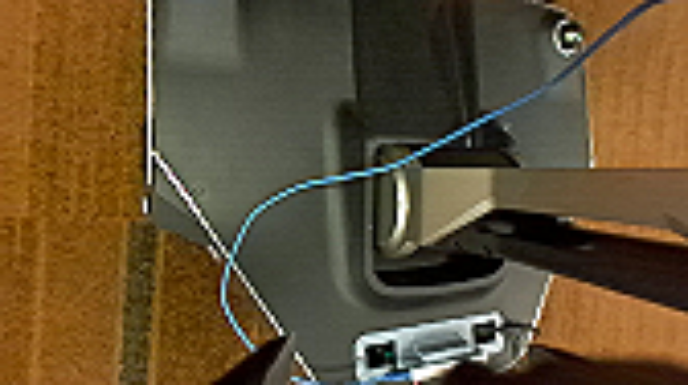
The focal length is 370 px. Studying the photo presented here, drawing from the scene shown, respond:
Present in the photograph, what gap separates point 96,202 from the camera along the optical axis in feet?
2.029

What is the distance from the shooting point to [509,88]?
21.63 inches

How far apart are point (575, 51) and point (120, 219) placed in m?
0.796

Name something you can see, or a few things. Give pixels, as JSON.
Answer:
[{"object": "blue cable", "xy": [309, 186]}]

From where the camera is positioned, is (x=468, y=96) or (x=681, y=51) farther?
(x=681, y=51)

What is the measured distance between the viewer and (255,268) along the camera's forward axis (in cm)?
39.8

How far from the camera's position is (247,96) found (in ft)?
1.347

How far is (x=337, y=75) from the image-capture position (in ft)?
1.469

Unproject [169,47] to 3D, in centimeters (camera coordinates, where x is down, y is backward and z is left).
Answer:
(-15.2, -38.8, 18.1)

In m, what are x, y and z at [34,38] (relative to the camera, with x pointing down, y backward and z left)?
(-0.240, -0.578, 0.481)

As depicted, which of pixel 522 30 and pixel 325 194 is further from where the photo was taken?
pixel 522 30

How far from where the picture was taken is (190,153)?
385 mm

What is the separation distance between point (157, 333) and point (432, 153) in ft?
1.917

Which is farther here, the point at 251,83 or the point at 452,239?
the point at 251,83

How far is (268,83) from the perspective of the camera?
1.376 ft

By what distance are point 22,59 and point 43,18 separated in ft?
0.235

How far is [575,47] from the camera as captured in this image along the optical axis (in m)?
0.586
